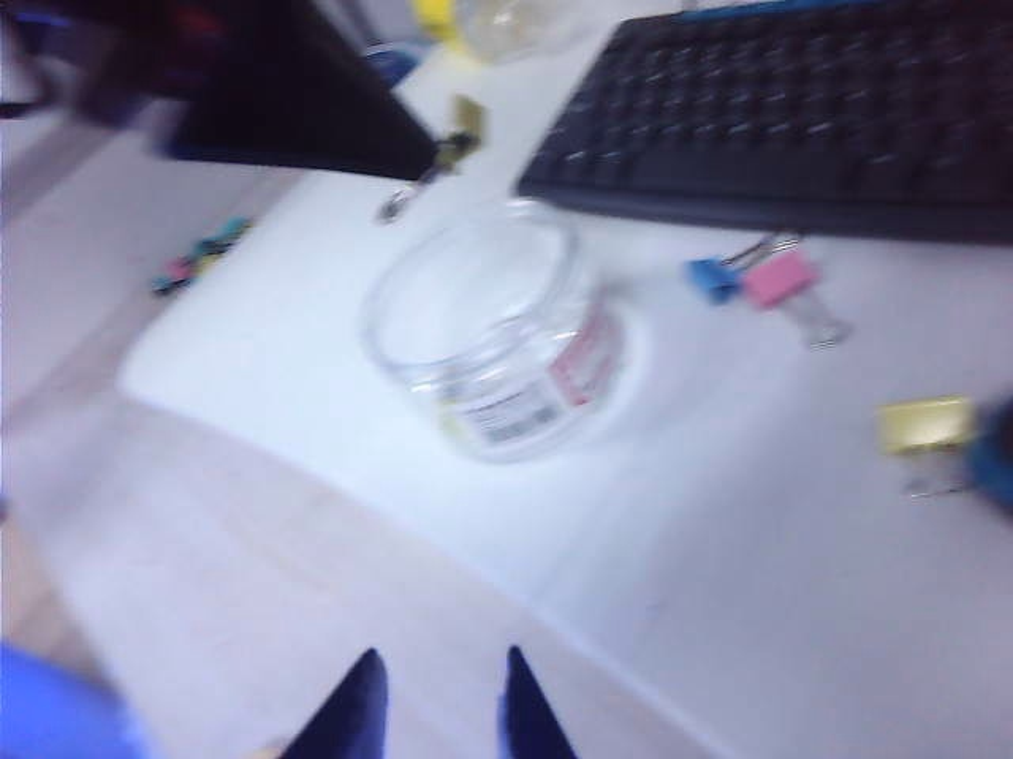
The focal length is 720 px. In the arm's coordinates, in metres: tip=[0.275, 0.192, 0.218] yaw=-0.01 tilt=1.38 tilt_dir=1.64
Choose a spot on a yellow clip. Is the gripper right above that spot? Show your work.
Yellow clip: pixel (929, 422)
Going straight down, the gripper lands: below the picture
Offset right in the picture ≈ 0.097 m
Offset up in the picture ≈ 0.119 m
Picture right, in the arm's axes = (cos(yaw), sin(yaw)) = (cos(-0.01), sin(-0.01)) = (1.000, -0.010)
Picture up, in the arm's axes = (-sin(yaw), cos(yaw)) = (0.010, 1.000)
Move = offset right * picture right + offset up * picture up = 0.097 * (1.000, -0.010) + 0.119 * (0.010, 1.000) = (0.098, 0.118) m
Target = tip + move = (0.275, 0.192) + (0.098, 0.118) = (0.373, 0.310) m
Length of the move = sqrt(0.098^2 + 0.118^2) = 0.153 m
Lined up (within 0.02 m)? 0.153 >= 0.02, so no
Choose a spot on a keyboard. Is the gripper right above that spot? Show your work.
Keyboard: pixel (857, 117)
Going straight down, the gripper lands: below the picture
Offset right in the picture ≈ 0.122 m
Offset up in the picture ≈ 0.262 m
Picture right, in the arm's axes = (cos(yaw), sin(yaw)) = (cos(-0.01), sin(-0.01)) = (1.000, -0.010)
Picture up, in the arm's axes = (-sin(yaw), cos(yaw)) = (0.010, 1.000)
Move = offset right * picture right + offset up * picture up = 0.122 * (1.000, -0.010) + 0.262 * (0.010, 1.000) = (0.125, 0.261) m
Target = tip + move = (0.275, 0.192) + (0.125, 0.261) = (0.400, 0.453) m
Length of the move = sqrt(0.125^2 + 0.261^2) = 0.289 m
Lined up (within 0.02 m)? 0.289 >= 0.02, so no
